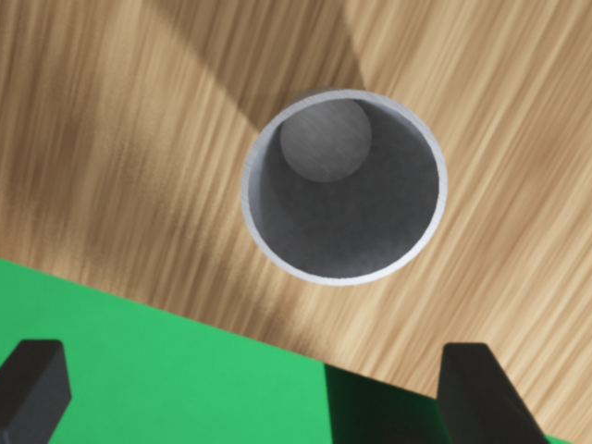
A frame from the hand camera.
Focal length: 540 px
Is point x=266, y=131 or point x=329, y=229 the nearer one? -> point x=266, y=131
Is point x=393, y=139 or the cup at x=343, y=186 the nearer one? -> point x=393, y=139
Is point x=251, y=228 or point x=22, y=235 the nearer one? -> point x=251, y=228
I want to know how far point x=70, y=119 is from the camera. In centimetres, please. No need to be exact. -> 30 centimetres
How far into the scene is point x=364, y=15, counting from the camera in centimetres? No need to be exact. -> 28 centimetres
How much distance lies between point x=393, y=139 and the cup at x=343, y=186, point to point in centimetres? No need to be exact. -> 5 centimetres
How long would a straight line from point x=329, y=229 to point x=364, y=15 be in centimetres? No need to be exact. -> 11 centimetres
